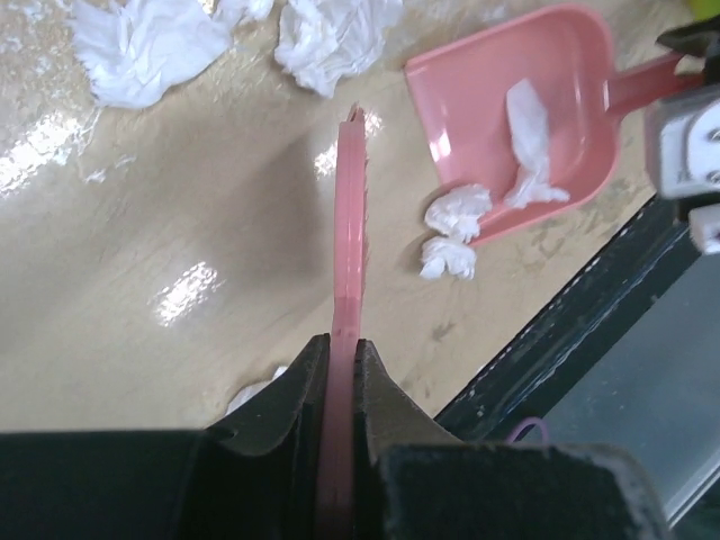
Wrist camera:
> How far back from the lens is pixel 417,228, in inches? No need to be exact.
13 in
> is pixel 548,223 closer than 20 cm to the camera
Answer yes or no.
no
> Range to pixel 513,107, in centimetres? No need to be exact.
32 cm
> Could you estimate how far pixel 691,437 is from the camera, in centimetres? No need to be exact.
62 cm
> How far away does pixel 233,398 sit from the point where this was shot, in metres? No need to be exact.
0.32 m
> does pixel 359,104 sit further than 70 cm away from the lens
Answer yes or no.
no
